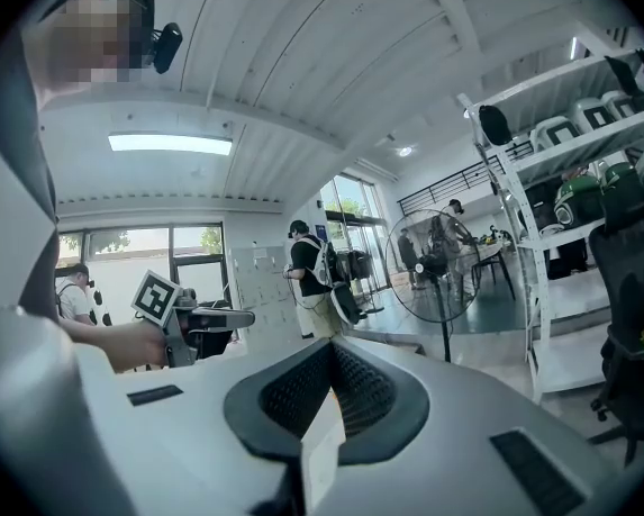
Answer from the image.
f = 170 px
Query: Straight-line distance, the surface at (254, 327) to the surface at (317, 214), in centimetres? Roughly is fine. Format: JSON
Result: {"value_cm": 290}
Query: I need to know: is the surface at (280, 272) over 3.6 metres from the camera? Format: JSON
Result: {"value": false}
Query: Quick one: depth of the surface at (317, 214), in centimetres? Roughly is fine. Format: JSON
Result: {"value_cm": 412}
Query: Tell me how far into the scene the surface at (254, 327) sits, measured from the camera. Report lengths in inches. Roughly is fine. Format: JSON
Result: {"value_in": 94}
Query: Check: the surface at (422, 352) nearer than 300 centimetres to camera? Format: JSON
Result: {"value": true}
